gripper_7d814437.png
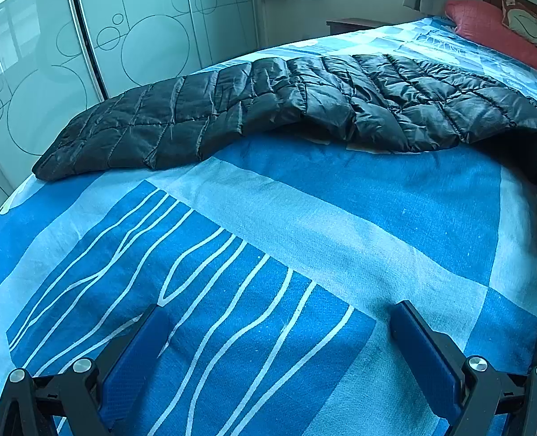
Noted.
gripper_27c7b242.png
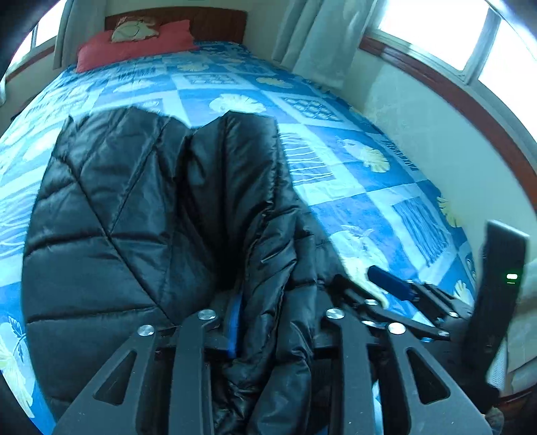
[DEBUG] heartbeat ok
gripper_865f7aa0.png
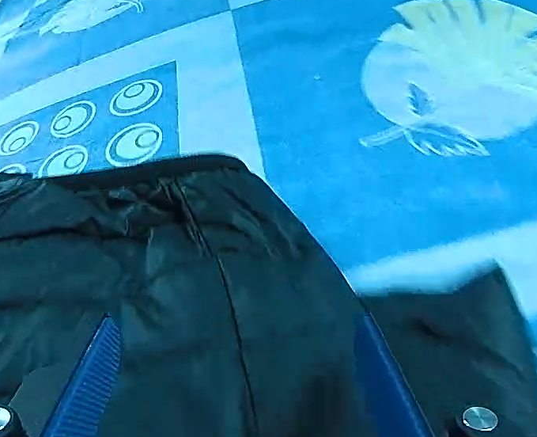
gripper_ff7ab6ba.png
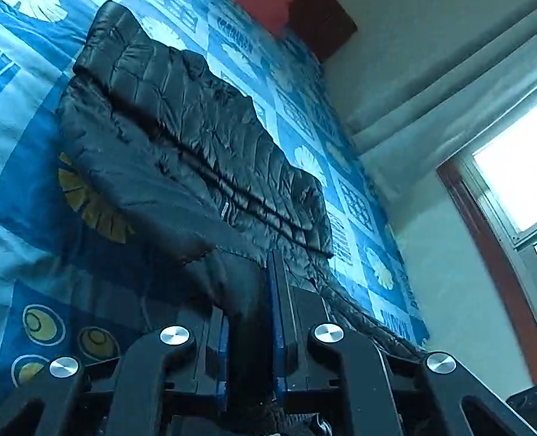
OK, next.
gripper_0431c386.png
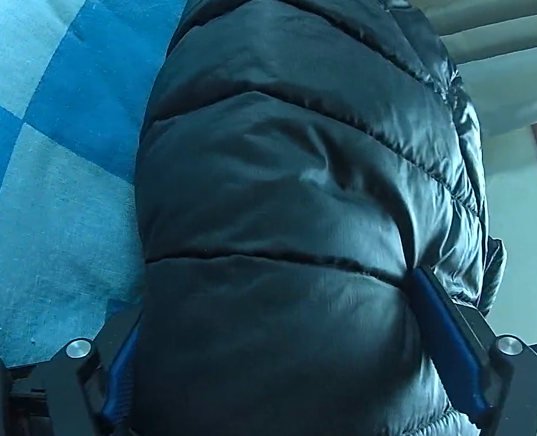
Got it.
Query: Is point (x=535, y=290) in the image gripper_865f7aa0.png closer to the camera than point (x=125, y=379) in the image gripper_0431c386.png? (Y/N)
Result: N
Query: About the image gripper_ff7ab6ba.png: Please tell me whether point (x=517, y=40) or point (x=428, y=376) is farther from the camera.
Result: point (x=517, y=40)
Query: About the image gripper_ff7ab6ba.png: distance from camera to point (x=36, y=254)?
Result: 246 mm
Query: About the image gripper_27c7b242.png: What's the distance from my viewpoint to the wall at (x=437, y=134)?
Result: 444 mm
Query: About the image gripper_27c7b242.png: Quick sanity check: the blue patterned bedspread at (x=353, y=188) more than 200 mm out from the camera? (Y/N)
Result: Y
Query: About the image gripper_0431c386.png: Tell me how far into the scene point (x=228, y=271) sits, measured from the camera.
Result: 81 mm
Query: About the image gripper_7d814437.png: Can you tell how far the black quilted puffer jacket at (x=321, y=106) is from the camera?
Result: 153 mm
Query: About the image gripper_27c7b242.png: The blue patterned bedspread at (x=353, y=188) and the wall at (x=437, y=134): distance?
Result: 444 mm
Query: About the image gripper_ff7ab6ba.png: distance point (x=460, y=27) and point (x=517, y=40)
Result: 360 mm
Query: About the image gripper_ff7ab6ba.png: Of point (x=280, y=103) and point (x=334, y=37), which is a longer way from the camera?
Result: point (x=334, y=37)
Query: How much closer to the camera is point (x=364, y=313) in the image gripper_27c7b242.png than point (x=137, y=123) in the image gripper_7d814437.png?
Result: 84 mm
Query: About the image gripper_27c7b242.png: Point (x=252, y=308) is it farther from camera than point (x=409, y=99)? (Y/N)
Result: N
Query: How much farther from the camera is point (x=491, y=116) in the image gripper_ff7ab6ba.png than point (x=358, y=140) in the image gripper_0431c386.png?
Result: 951 mm
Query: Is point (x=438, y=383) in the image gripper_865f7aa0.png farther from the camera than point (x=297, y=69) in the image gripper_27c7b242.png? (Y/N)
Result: N
